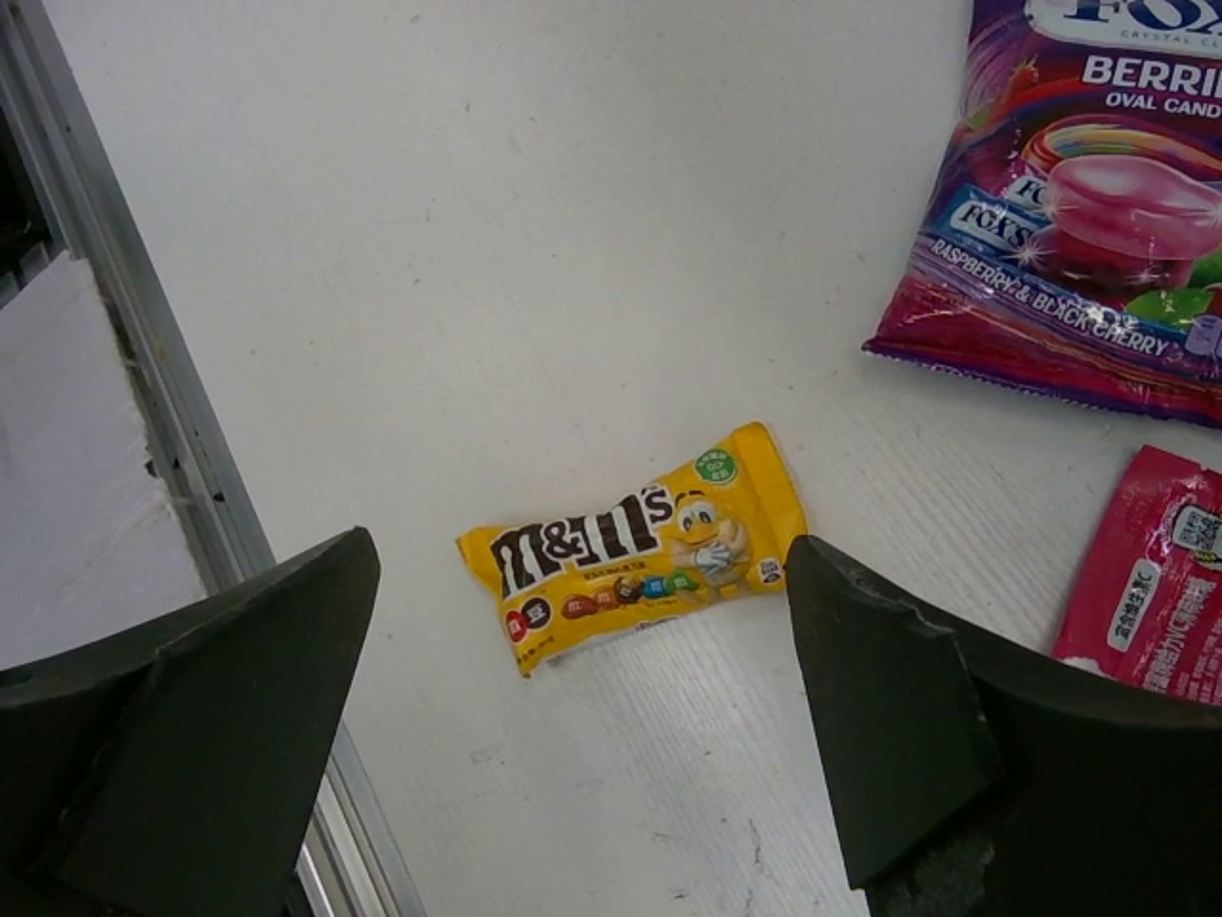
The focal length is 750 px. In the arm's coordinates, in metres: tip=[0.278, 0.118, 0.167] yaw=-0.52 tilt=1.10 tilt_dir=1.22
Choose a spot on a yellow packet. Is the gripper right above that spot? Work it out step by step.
Yellow packet: pixel (707, 533)
Going straight down, the gripper lands at: (707, 579)
Gap right in the image ≈ 0.001 m
Gap up in the image ≈ 0.017 m
Image right, in the arm's axes = (cos(yaw), sin(yaw)) = (cos(-0.52), sin(-0.52)) = (0.868, -0.497)
Image up, in the arm's axes = (-sin(yaw), cos(yaw)) = (0.497, 0.868)
Move = gap right × image right + gap up × image up = 0.001 × (0.868, -0.497) + 0.017 × (0.497, 0.868) = (0.009, 0.014) m
Goal = tip + move = (0.278, 0.118) + (0.009, 0.014) = (0.287, 0.132) m
Length of the move = √(0.009² + 0.014²) = 0.017 m
Lined up (within 0.02 m)? 0.017 < 0.02, so yes
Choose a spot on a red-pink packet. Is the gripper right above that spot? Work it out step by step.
Red-pink packet: pixel (1142, 619)
Going straight down, the gripper lands at: (707, 579)
Gap right in the image ≈ 0.141 m
Gap up in the image ≈ -0.014 m
Image right, in the arm's axes = (cos(yaw), sin(yaw)) = (cos(-0.52), sin(-0.52)) = (0.868, -0.497)
Image up, in the arm's axes = (-sin(yaw), cos(yaw)) = (0.497, 0.868)
Move = gap right × image right + gap up × image up = 0.141 × (0.868, -0.497) + (-0.014) × (0.497, 0.868) = (0.115, -0.082) m
Goal = tip + move = (0.278, 0.118) + (0.115, -0.082) = (0.393, 0.036) m
Length of the move = √(0.115² + (-0.082)²) = 0.141 m
Lined up (within 0.02 m)? 0.141 ≥ 0.02, so no
